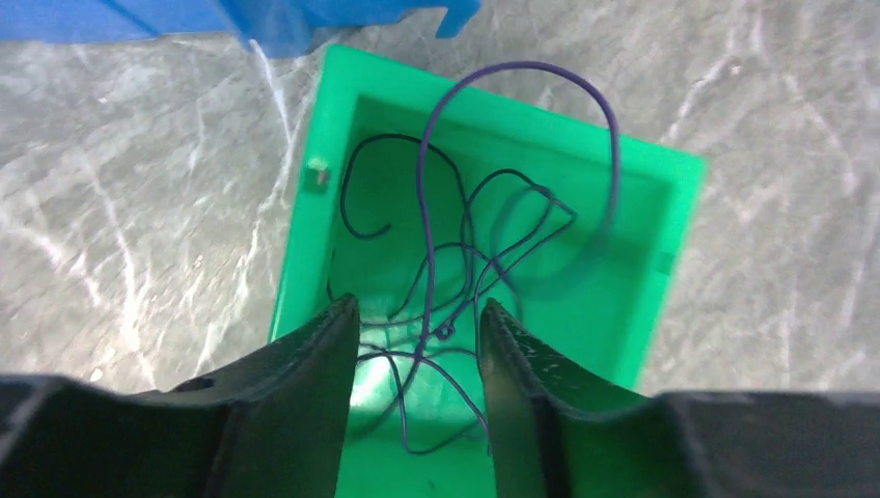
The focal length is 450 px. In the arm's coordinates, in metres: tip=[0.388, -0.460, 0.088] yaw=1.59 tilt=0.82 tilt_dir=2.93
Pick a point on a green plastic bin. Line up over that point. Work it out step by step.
Green plastic bin: at (496, 134)
Spot straight below the gripper: (396, 277)
Offset right in the image ≈ 0.017 m
Offset up in the image ≈ 0.054 m
Image right, in the arm's axes = (cos(yaw), sin(yaw)) = (cos(1.59), sin(1.59)) = (-0.019, 1.000)
Image up, in the arm's axes = (-sin(yaw), cos(yaw)) = (-1.000, -0.019)
Move = offset right × image right + offset up × image up = 0.017 × (-0.019, 1.000) + 0.054 × (-1.000, -0.019) = (-0.054, 0.016) m
Target = tip + move = (0.388, -0.460) + (-0.054, 0.016) = (0.334, -0.444) m
Length of the move = √((-0.054)² + 0.016²) = 0.056 m
Lined up before moving (within 0.02 m)? 0.056 ≥ 0.02, so no
